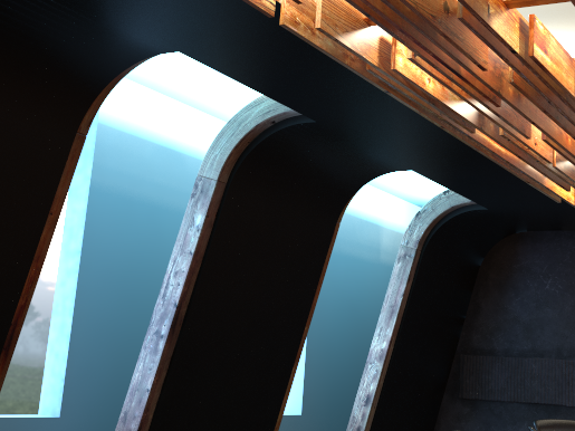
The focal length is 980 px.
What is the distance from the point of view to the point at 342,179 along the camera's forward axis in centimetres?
758

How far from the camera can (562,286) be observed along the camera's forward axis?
10222 millimetres

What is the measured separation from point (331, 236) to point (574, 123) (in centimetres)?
281

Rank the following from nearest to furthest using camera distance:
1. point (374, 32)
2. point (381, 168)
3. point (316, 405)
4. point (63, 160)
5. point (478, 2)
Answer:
point (478, 2) < point (374, 32) < point (63, 160) < point (381, 168) < point (316, 405)

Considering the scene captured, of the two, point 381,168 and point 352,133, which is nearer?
point 352,133

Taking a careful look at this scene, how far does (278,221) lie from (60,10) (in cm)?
298

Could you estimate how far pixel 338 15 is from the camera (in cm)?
437

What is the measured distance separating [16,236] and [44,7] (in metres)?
1.30

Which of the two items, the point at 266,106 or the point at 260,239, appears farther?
the point at 260,239

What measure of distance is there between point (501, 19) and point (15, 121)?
249 centimetres

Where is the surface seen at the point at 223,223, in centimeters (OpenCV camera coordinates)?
(-43, 5, 669)

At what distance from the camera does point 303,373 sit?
9.84m

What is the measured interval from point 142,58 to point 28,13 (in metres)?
0.77

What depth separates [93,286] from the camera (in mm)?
7267

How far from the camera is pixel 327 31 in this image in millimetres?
4272

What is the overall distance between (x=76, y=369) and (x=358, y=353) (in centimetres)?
438

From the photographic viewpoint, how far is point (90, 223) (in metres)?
7.25

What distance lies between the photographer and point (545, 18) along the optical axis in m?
5.64

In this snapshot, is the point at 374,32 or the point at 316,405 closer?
the point at 374,32

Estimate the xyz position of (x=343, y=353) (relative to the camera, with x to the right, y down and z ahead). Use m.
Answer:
(0.60, 1.44, 10.54)

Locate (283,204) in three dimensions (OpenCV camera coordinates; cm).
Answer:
(-3, -8, 722)

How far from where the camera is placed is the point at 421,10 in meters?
3.96

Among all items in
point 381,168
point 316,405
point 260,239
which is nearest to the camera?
point 260,239
